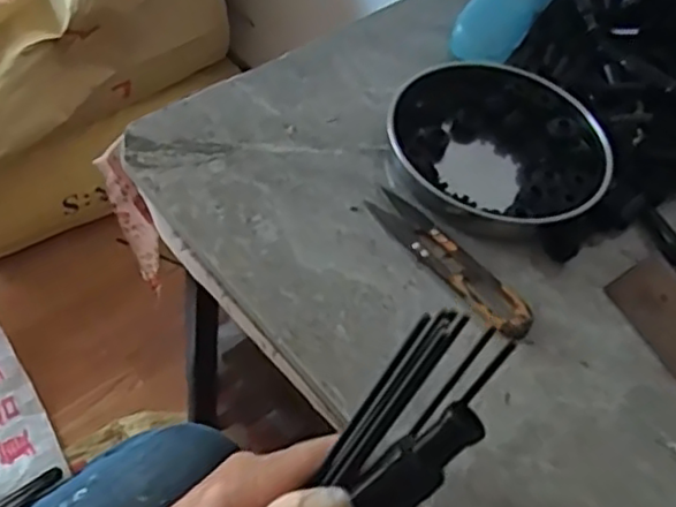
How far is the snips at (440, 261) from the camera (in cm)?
42.9
